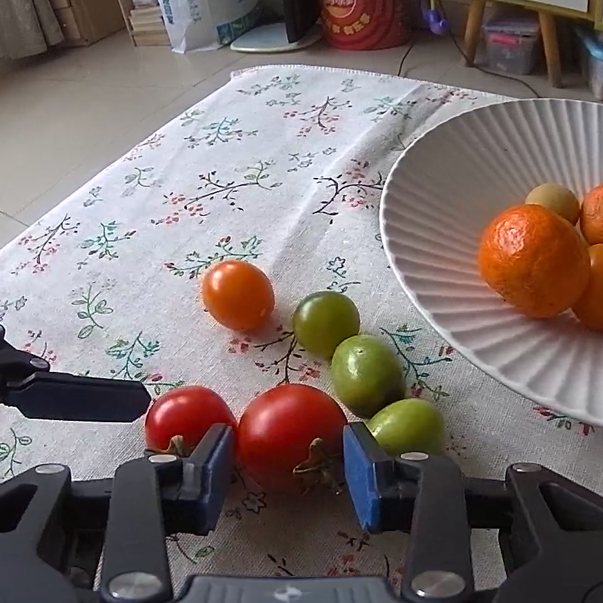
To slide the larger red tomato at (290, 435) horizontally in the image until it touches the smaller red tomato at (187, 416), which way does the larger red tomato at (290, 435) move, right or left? left
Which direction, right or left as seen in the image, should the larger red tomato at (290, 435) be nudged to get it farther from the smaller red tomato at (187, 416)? right
